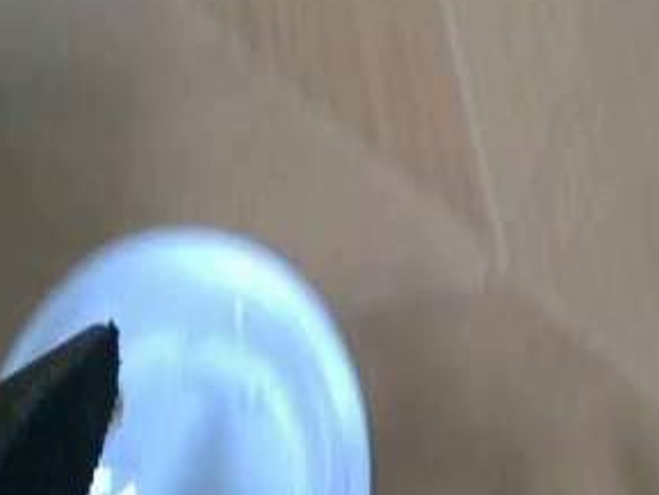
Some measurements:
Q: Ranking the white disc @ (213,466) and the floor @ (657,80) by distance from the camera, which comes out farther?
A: I'd go with the floor.
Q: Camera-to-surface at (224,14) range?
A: 0.272 m or so.
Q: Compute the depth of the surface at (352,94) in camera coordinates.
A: It's roughly 0.263 m from the lens.
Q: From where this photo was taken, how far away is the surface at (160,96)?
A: Roughly 0.260 m.
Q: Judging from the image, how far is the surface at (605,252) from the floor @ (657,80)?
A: Approximately 0.059 m.
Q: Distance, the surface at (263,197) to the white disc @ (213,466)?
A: Best guess: 0.072 m.
